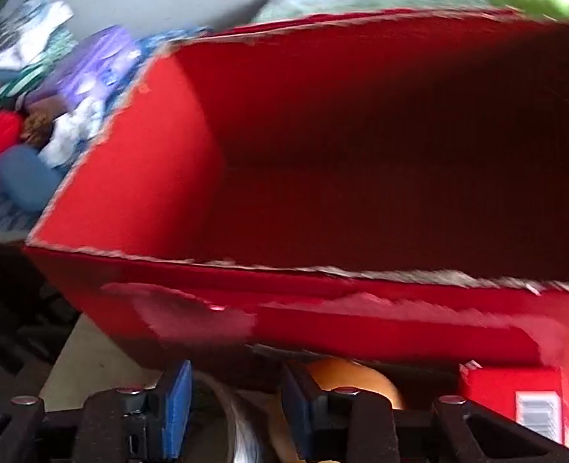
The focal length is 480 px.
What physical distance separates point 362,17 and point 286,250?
16.6 cm

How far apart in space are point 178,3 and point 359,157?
548 millimetres

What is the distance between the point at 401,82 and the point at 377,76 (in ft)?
0.055

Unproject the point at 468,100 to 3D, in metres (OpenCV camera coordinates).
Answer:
(0.127, -0.090, 0.305)

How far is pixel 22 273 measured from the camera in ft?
3.474

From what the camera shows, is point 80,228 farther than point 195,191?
No

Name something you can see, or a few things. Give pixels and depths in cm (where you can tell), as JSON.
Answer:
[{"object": "shiny cup", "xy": [241, 445]}, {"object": "small red carton", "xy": [512, 400], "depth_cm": 15.6}, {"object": "orange toy", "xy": [354, 381]}, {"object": "box", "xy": [428, 194], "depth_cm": 33.7}]

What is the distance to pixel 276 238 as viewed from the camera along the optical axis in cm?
34.9

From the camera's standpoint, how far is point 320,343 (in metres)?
0.195

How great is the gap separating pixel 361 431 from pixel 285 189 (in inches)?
12.18

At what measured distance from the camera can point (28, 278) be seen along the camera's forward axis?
1.083 metres

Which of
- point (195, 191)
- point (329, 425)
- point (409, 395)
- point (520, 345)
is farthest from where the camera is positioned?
point (195, 191)

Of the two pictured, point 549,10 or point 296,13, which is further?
point 296,13

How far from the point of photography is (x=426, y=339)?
17.0 cm

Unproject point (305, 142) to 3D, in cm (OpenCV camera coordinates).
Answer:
(1.7, -6.9, 36.9)

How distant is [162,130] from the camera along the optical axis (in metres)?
0.322

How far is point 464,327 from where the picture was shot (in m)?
0.159

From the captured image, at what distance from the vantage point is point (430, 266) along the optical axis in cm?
29.8
